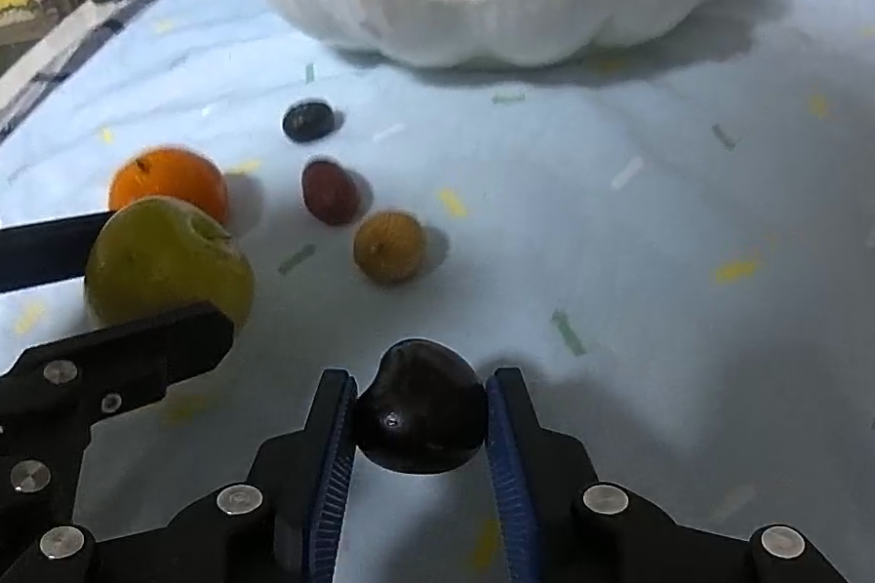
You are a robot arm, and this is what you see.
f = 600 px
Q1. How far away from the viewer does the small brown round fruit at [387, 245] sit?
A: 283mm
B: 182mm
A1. B

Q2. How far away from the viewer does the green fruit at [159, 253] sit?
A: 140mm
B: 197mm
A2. A

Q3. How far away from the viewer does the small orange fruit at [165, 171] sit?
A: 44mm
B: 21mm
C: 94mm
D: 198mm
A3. D

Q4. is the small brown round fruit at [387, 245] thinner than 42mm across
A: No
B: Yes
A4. B

